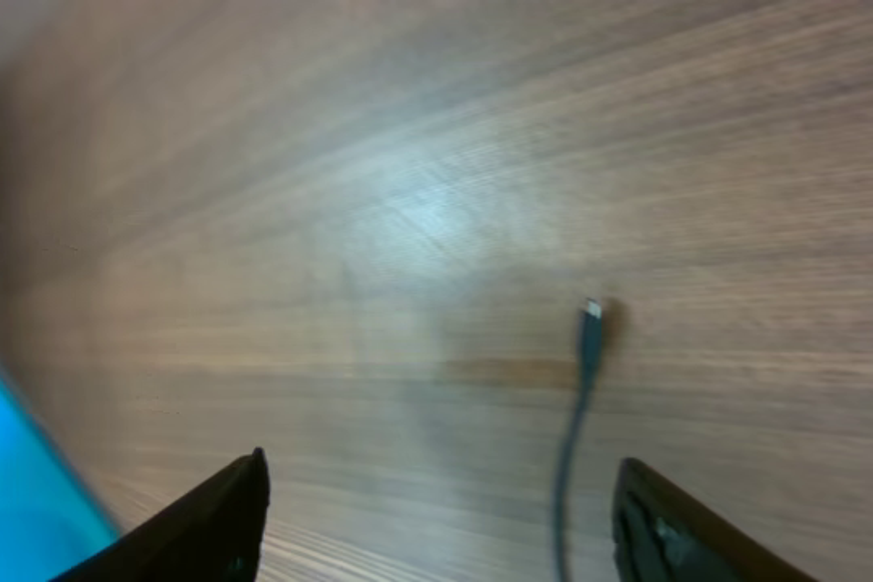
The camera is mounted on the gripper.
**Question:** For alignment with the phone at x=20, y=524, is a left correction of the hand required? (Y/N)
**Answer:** Y

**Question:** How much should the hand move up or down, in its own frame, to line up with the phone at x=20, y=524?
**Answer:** Down 6.5cm.

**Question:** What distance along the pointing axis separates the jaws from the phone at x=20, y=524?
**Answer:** Approximately 4.6cm.

